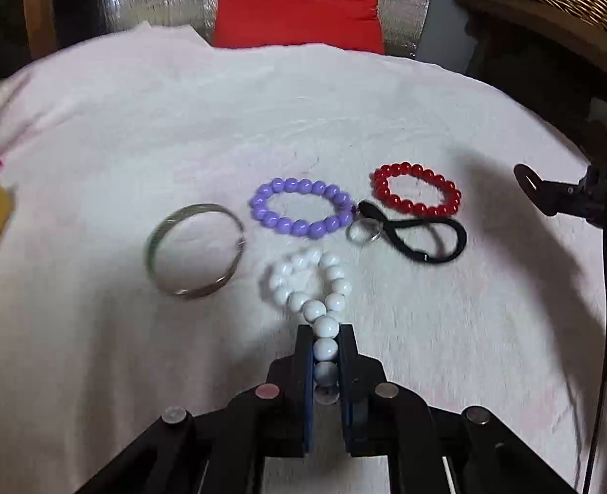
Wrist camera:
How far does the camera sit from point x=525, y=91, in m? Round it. 0.68 meters
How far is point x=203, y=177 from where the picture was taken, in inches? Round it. 8 inches
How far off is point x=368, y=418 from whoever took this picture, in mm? 65 millimeters
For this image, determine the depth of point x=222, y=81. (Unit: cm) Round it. 33 centimeters
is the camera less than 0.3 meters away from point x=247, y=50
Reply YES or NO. NO
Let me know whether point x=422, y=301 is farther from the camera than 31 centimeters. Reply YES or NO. NO
